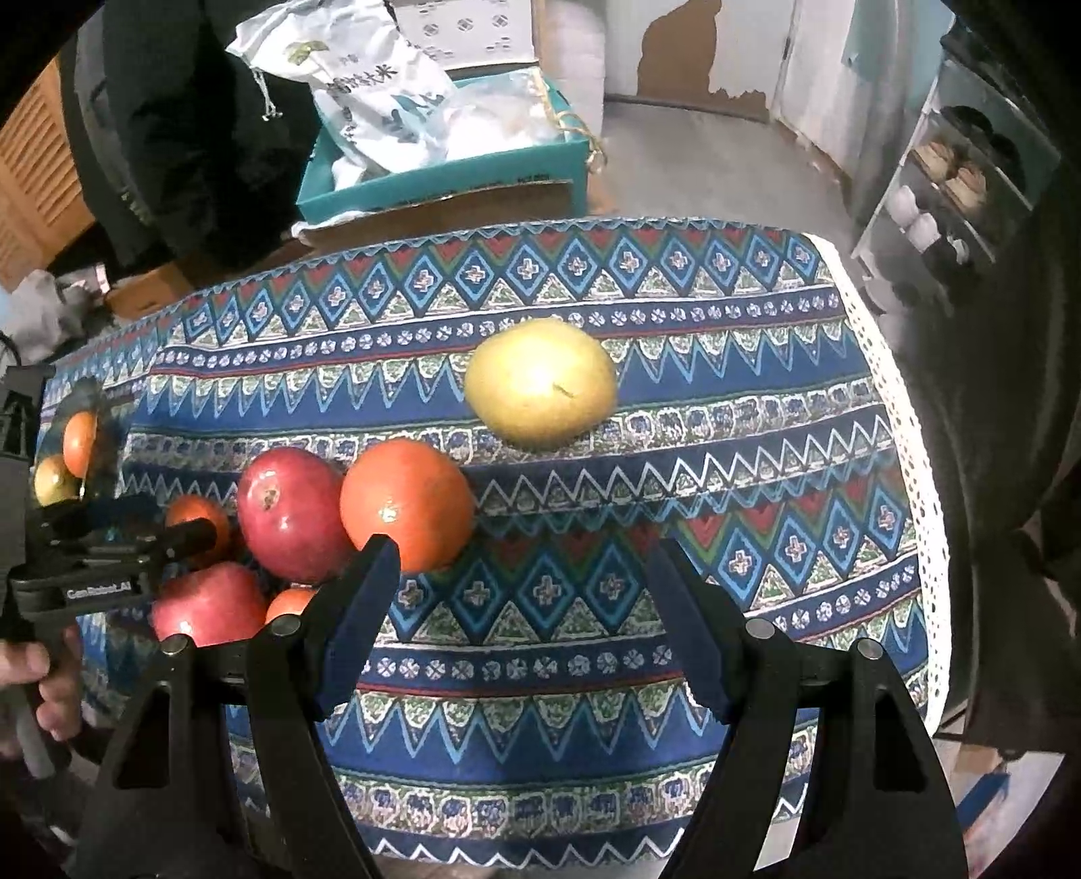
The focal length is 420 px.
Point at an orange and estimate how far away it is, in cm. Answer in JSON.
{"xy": [403, 489], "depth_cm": 17.5}
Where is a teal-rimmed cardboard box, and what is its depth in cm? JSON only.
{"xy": [561, 159], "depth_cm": 39.8}
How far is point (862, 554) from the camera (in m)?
0.18
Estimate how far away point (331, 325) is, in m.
0.28
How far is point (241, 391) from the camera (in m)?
0.26
